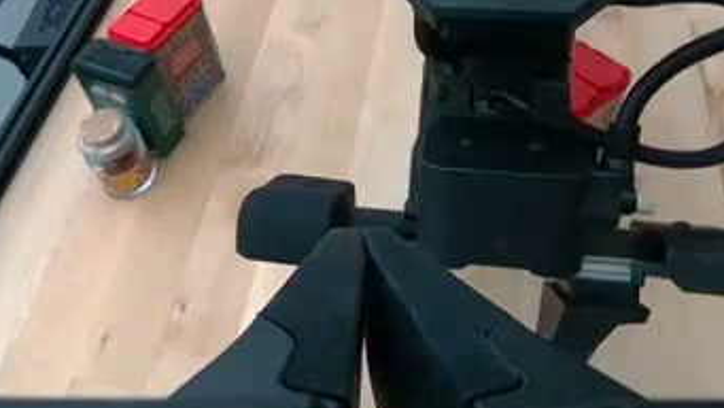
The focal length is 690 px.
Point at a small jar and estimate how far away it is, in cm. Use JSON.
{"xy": [113, 151], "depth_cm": 46.0}
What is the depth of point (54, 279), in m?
0.457
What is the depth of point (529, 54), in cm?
22.6
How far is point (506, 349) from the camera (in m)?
0.067
